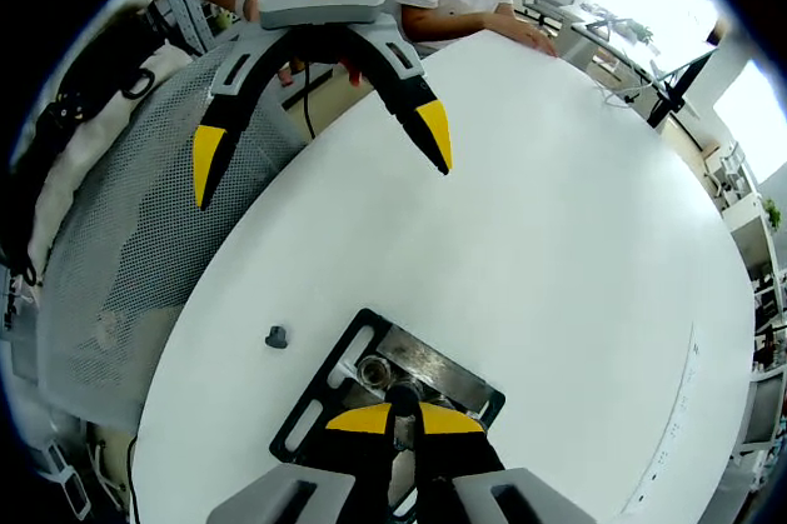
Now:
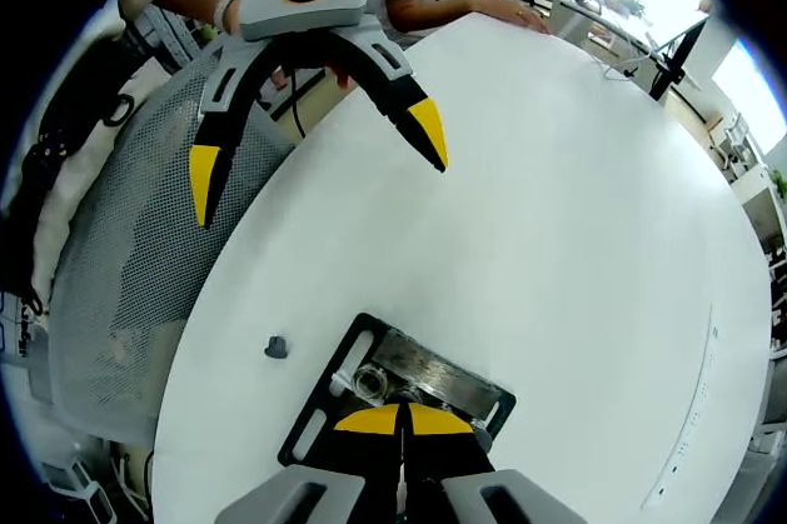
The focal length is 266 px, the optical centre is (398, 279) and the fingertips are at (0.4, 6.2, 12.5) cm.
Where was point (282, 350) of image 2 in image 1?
[283, 340]
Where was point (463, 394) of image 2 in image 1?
[460, 388]
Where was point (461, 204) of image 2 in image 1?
[461, 209]
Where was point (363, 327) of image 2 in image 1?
[364, 322]
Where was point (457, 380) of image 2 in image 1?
[455, 375]
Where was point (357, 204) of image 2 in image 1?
[362, 204]
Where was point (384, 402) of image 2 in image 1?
[385, 393]
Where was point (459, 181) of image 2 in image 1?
[461, 187]
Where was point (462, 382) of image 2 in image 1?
[459, 376]
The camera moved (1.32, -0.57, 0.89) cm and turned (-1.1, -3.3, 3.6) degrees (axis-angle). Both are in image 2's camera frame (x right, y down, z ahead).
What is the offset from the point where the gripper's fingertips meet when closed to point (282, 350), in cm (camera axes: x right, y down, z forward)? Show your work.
In image 1: (283, 340)
Lens distortion: small
Without the rotation = (283, 340) rotated by (1.1, 3.3, -3.6) degrees = (305, 340)
Disparity in x = 305 − 282 = 23 px
Pixels from centre = 305 − 398 = -93 px
Depth = (focal length × move right − pixels from centre × move ahead) ÷ disparity = (266 × 1.32 − (-93) × 0.89) ÷ 23 = (351.12 − (-82.77)) ÷ 23 = 433.89 ÷ 23 = 18.9 cm
Right of the camera ≈ -9.1 cm
Down from the camera ≈ 5.6 cm
Offset = (right, down, depth) − fingertips = (-9.1, 5.6, 18.9) − (0.4, 6.2, 12.5) = (-9.5, -0.6, 6.4) cm
Between the fingers? no
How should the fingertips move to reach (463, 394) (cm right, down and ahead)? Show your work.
In image 1: (460, 388)
Lens distortion: small
Without the rotation = (460, 388) rotated by (1.1, 3.3, -3.6) degrees = (483, 379)
Disparity in x = 483 − 463 = 20 px
Pixels from centre = 483 − 398 = 85 px
Depth = (focal length × move right − pixels from centre × move ahead) ÷ disparity = (266 × 1.32 − 85 × 0.89) ÷ 20 = (351.12 − 75.65) ÷ 20 = 275.47 ÷ 20 = 13.8 cm
Right of the camera ≈ 3.7 cm
Down from the camera ≈ 6.6 cm
Offset = (right, down, depth) − fingertips = (3.7, 6.6, 13.8) − (0.4, 6.2, 12.5) = (3.3, 0.4, 1.3) cm
Between the fingers? maybe
